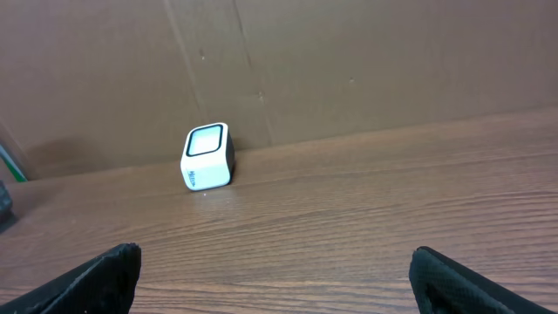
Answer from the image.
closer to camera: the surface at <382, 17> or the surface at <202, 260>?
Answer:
surface at <202, 260>
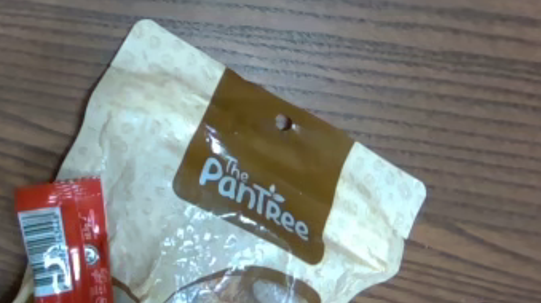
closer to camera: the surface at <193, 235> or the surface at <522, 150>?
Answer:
surface at <193, 235>
